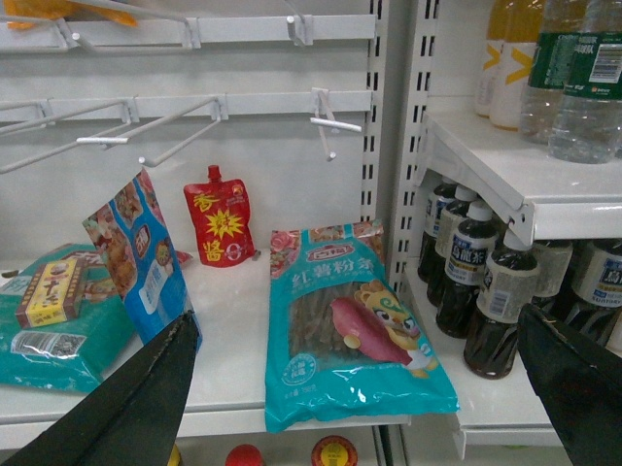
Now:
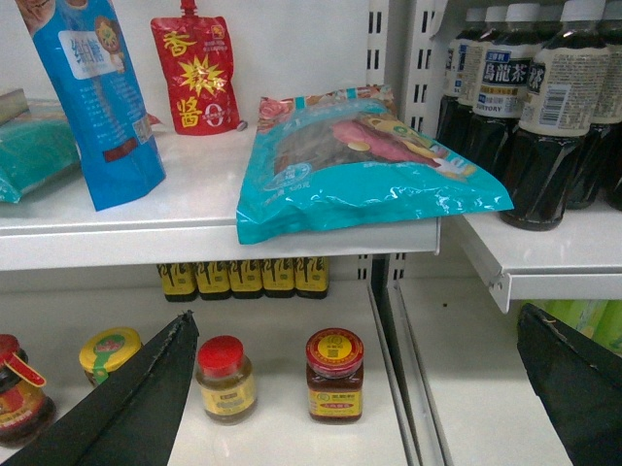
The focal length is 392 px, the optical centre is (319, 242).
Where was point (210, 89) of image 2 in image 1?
[230, 233]
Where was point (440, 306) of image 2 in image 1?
hidden
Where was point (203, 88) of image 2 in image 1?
[225, 233]
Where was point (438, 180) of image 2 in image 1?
[408, 383]
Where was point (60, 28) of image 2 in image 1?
[140, 287]
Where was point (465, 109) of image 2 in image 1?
[440, 258]
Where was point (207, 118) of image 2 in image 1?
[228, 255]
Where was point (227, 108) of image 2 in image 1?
[244, 244]
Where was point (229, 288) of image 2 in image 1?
hidden
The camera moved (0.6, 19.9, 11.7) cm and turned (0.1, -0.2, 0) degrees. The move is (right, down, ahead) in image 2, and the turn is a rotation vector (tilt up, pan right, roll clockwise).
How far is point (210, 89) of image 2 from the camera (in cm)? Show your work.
In image 1: (230, 233)
Lens distortion: small
Corrected for the turn = (230, 233) rotated by (-0.1, 0.2, 0) degrees = (231, 234)
Parallax in y = 234 − 89 = 145 px
Pixels from centre = 234 − 242 = -8 px
Depth = (focal length × move down − pixels from centre × move ahead) ÷ parallax = (392 × 19.9 − (-8) × 11.7) ÷ 145 = (7800.8 − (-93.6)) ÷ 145 = 7894.4 ÷ 145 = 54.4 cm
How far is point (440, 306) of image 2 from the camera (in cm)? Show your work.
In image 1: hidden, so can't triangulate
Depth by eye ≈ 71.4 cm
